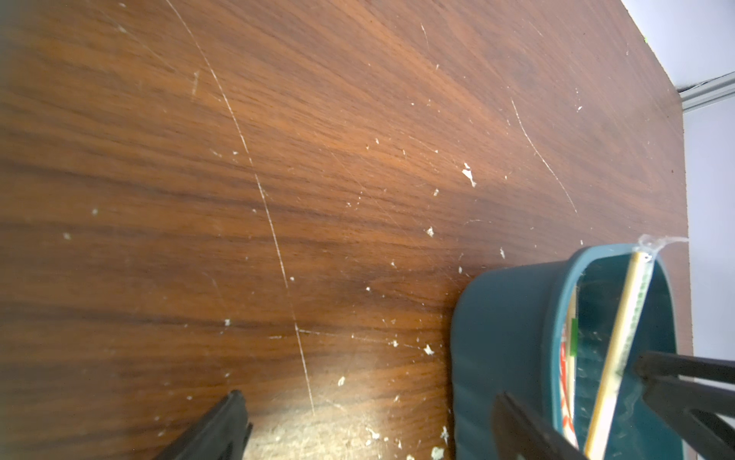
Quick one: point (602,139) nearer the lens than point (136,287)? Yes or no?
no

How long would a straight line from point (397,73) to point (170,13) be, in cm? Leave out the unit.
11

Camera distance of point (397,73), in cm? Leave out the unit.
15

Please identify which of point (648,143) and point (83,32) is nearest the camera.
point (83,32)

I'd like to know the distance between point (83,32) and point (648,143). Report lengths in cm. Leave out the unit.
62

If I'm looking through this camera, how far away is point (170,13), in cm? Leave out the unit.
10

